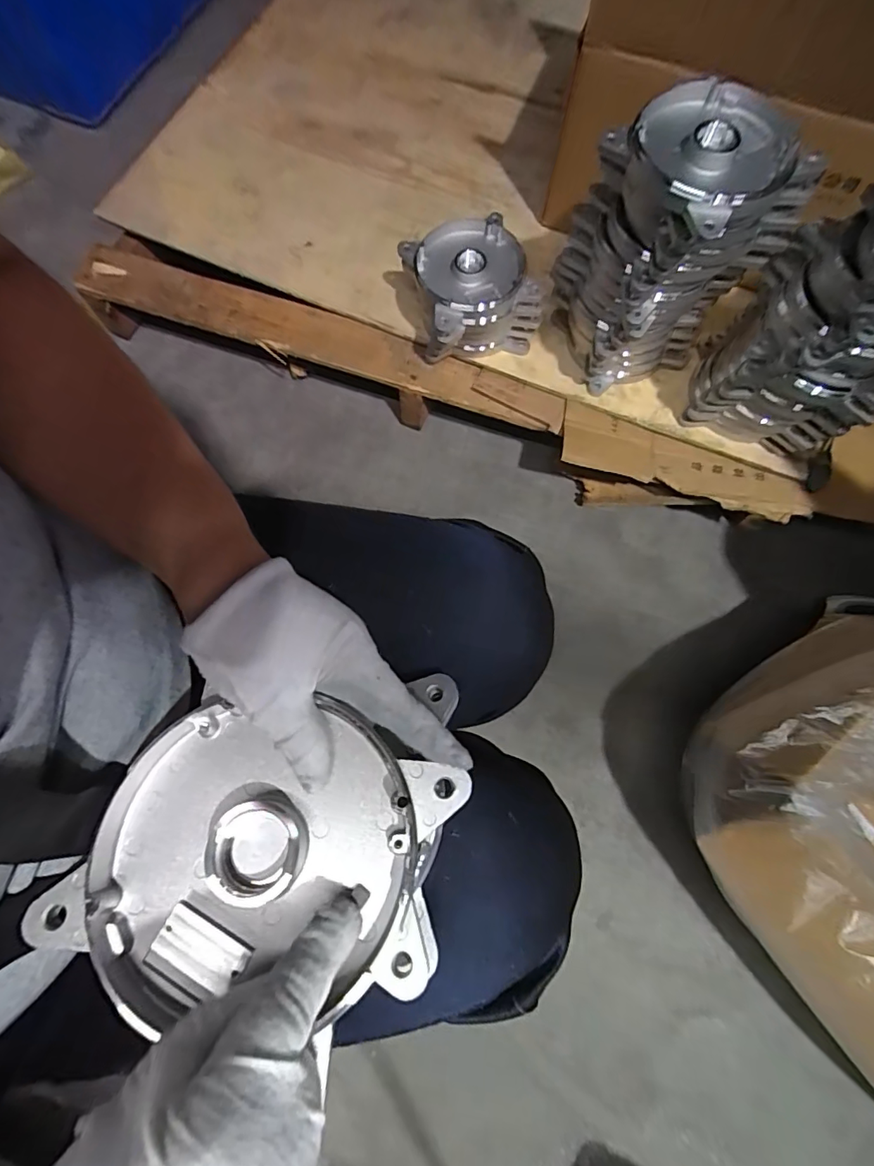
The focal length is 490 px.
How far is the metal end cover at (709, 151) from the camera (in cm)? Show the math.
Endpoints: (624, 164), (823, 164)
True size ≈ 17.3 cm
Apparent size = 823 - 624 = 199 px
Depth = focal length × true size / apparent size = 490 × 17.3 / 199 = 42.6 cm
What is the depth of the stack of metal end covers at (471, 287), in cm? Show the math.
Endpoints: (456, 220), (490, 354)
True size ≈ 18.1 cm
Apparent size = √((490 - 456)² + (354 - 220)²) = 138 px
Depth = focal length × true size / apparent size = 490 × 18.1 / 138 = 64.3 cm
